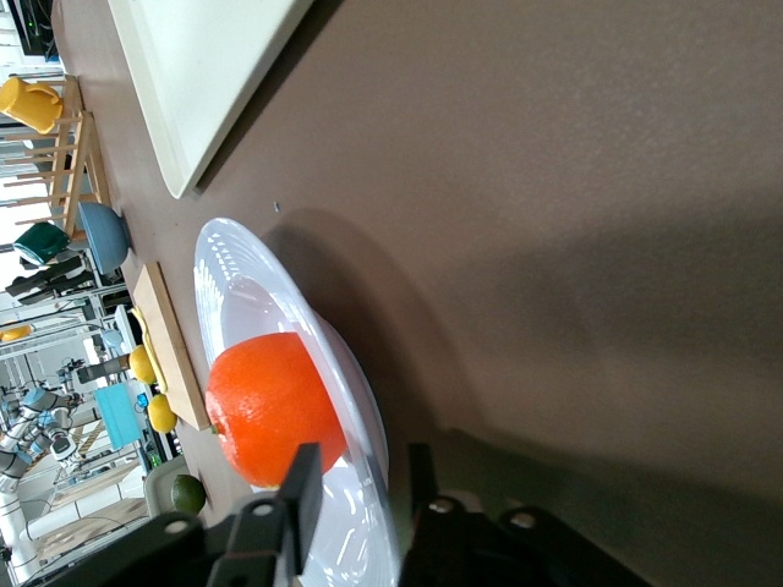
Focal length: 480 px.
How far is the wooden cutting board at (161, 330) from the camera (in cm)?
69.2
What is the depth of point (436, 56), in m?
0.128
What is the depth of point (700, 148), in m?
0.083
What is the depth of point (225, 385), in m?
0.200
